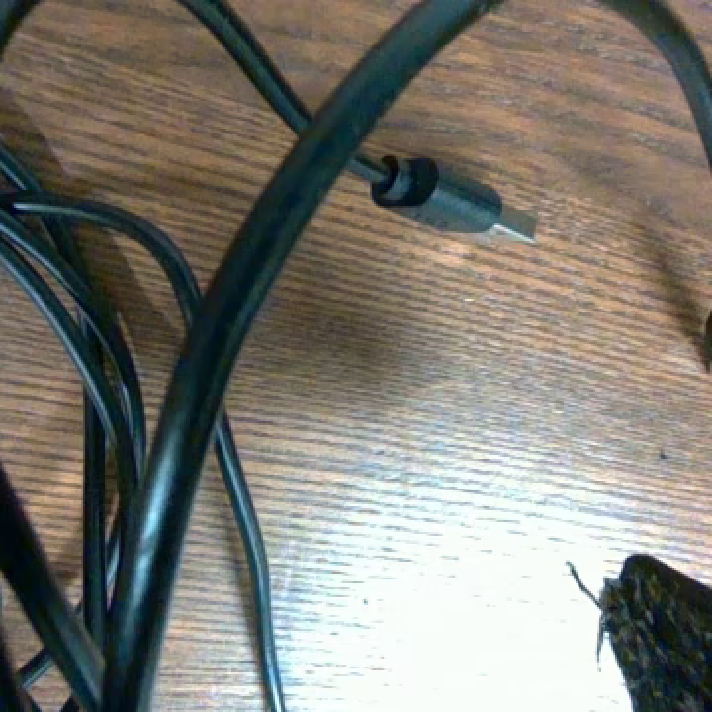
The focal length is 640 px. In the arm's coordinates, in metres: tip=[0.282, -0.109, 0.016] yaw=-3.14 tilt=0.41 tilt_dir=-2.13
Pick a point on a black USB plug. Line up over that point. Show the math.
Black USB plug: at (424, 190)
Spot straight below the gripper: (279, 518)
Error right in the image ≈ 0.023 m
Error up in the image ≈ 0.061 m
Image right, in the arm's axes = (cos(yaw), sin(yaw)) = (cos(-3.14), sin(-3.14)) = (-1.000, -0.002)
Image up, in the arm's axes = (-sin(yaw), cos(yaw)) = (0.002, -1.000)
Move = error right · image right + error up · image up = 0.023 · (-1.000, -0.002) + 0.061 · (0.002, -1.000) = (-0.023, -0.061) m
New position = tip + move = (0.282, -0.109) + (-0.023, -0.061) = (0.259, -0.170) m
Length of the move = √((-0.023)² + (-0.061)²) = 0.065 m
Already lined up (within 0.02 m)? 0.065 ≥ 0.02, so no
